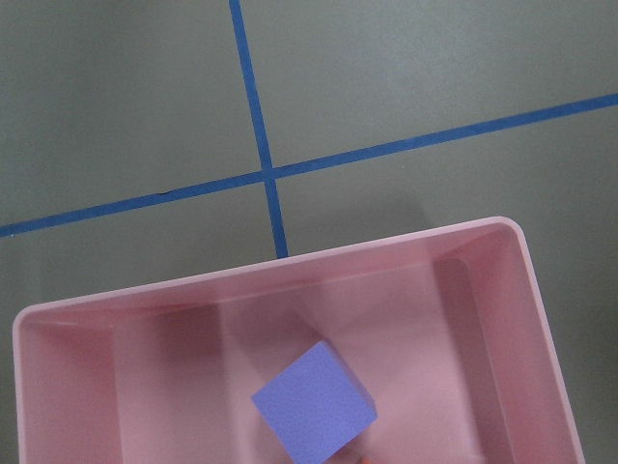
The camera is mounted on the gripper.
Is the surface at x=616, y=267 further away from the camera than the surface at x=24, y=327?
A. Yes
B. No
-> A. Yes
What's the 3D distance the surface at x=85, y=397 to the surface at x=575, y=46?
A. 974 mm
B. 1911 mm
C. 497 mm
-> C. 497 mm
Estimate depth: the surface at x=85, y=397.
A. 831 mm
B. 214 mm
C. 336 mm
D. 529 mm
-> C. 336 mm
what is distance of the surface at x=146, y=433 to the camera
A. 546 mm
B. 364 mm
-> B. 364 mm
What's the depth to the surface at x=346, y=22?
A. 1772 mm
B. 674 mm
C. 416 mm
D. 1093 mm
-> C. 416 mm
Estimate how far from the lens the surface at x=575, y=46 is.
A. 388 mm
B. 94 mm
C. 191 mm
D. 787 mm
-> A. 388 mm
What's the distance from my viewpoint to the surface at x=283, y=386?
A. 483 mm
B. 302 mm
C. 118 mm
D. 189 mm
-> B. 302 mm
